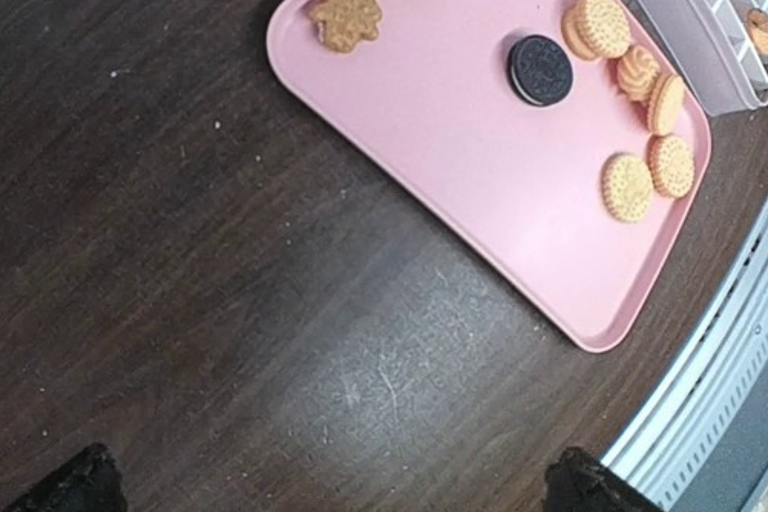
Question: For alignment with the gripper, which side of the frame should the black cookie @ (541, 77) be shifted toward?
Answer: Left

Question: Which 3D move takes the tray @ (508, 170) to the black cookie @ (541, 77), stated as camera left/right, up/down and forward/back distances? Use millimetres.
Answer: Right: 23mm, up: 59mm, back: 6mm

